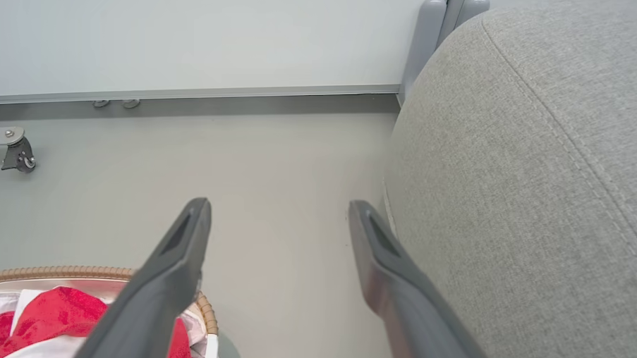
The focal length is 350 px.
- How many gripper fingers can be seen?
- Two fingers
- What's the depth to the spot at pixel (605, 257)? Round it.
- 0.18 m.
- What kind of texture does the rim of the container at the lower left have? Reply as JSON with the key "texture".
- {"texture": "woven"}
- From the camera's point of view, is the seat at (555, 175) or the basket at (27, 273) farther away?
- The basket.
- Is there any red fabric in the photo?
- Yes, there is.
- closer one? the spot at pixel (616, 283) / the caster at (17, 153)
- The spot at pixel (616, 283).
